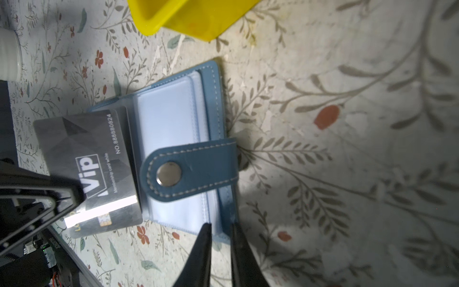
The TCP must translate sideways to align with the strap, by 0.2 inches to the left.
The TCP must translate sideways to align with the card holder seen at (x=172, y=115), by 1.3 inches to the left.
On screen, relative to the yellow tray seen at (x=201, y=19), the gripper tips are lower.
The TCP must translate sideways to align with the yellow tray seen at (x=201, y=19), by 0.4 inches to the left.
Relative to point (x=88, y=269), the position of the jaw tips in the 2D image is higher.
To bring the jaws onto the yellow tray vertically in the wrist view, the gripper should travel 4.0 inches up.
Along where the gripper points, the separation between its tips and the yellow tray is 0.9 inches.
